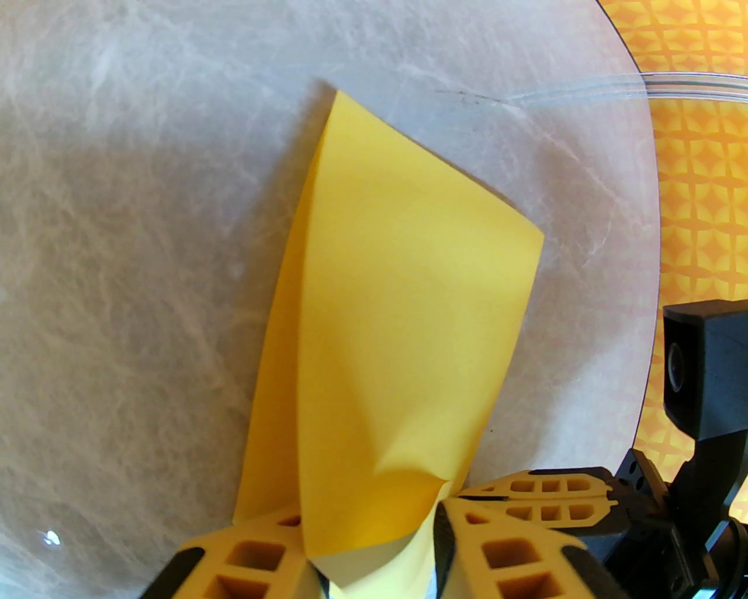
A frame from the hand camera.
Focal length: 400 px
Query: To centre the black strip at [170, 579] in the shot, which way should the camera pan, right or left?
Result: left
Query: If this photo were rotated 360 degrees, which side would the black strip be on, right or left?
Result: left
